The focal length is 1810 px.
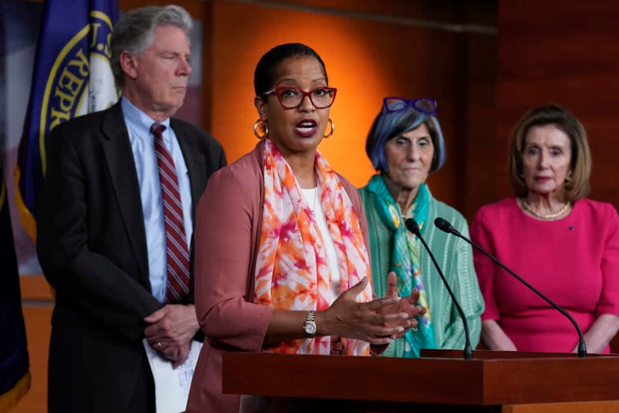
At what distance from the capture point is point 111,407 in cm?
600

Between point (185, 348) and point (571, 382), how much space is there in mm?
2796

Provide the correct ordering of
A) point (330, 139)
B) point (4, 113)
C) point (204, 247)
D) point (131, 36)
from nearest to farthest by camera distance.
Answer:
point (204, 247) < point (131, 36) < point (4, 113) < point (330, 139)

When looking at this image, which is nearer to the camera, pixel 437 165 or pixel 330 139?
pixel 437 165

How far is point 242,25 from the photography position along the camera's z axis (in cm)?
1120

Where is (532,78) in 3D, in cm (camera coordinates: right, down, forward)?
(135, -77, 1093)

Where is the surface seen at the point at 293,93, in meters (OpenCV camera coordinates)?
(-0.04, -0.27, 4.38)

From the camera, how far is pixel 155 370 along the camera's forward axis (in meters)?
6.04

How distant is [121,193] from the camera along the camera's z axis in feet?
20.1

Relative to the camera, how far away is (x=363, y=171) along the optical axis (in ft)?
40.5

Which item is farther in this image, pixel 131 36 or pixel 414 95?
pixel 414 95

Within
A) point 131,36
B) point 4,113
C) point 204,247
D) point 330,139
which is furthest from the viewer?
point 330,139

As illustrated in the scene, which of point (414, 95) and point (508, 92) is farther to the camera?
point (414, 95)

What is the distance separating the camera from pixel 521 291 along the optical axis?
6957 mm

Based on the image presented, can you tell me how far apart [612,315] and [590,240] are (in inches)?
14.4

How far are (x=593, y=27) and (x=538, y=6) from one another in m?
0.48

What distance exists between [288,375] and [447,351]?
2.83 feet

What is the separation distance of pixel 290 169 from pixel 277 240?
11.9 inches

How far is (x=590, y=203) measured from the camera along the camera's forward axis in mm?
7283

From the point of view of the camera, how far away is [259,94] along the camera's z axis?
449 cm

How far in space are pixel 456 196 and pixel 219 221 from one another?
31.4 feet

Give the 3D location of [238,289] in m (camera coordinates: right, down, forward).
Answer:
(-0.16, 0.19, 4.06)

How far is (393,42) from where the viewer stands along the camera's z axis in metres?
12.8
